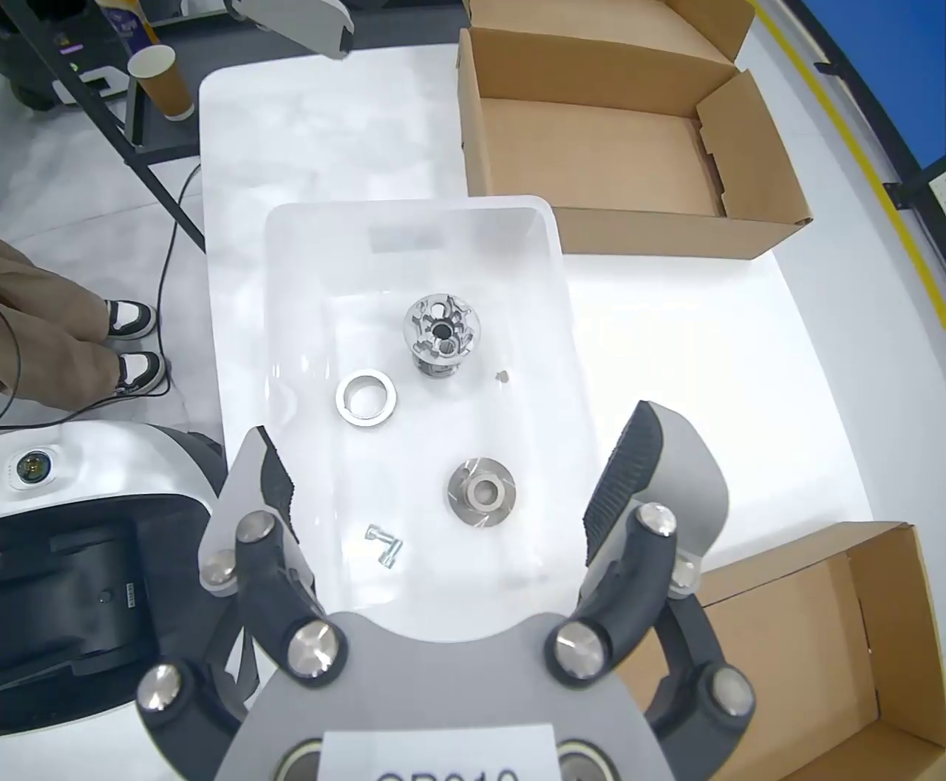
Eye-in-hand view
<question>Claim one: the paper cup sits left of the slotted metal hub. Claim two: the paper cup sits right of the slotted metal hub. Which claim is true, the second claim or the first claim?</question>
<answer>the first claim</answer>
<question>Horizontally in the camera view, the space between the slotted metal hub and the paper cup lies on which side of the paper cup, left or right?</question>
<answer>right</answer>
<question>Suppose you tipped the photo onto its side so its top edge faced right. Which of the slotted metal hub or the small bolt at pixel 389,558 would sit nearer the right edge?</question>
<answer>the slotted metal hub</answer>
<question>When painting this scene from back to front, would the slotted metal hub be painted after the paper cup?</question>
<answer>yes</answer>
